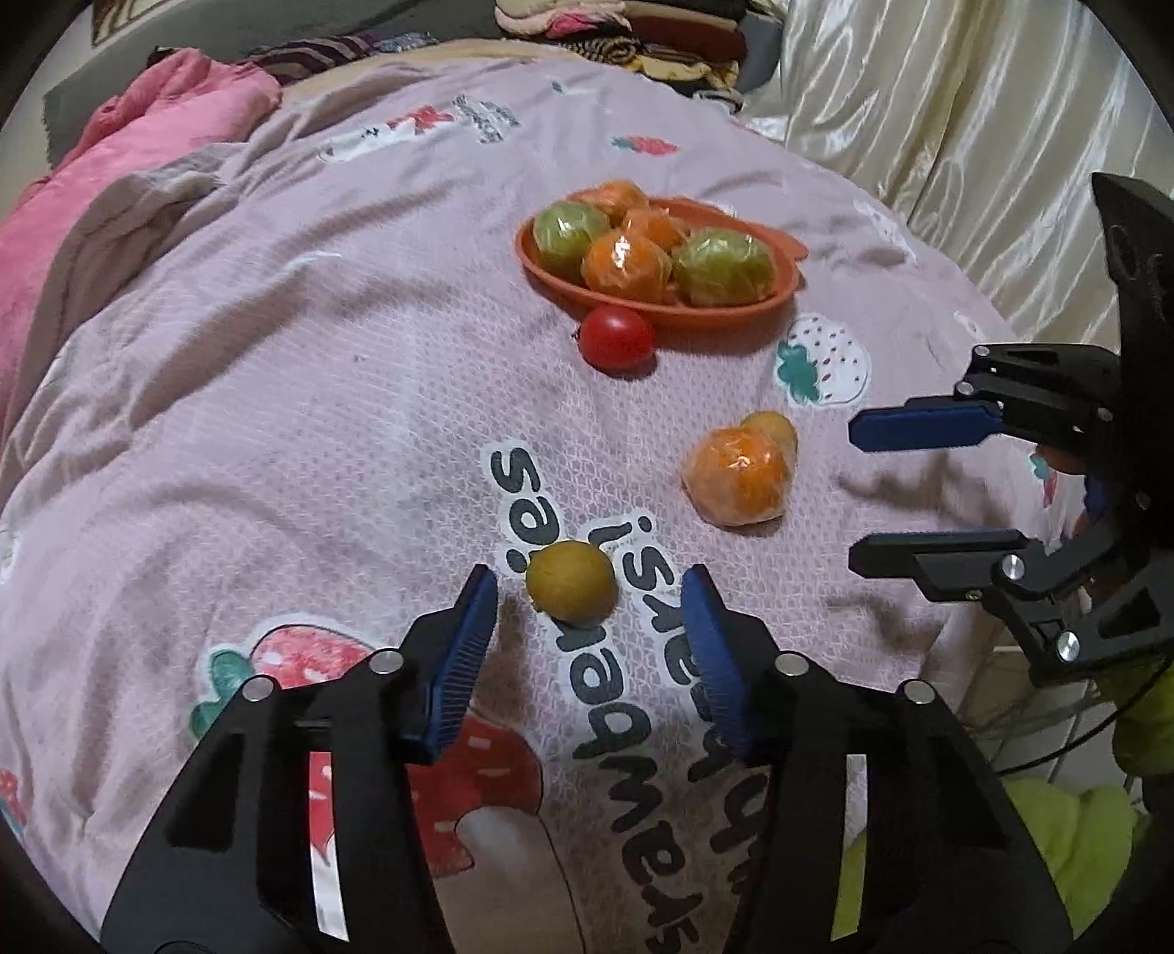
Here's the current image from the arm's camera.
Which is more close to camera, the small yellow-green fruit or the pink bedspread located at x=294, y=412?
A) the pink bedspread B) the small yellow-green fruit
B
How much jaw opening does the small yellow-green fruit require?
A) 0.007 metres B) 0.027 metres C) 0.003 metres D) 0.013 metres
B
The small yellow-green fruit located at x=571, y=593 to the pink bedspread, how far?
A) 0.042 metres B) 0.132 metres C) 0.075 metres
B
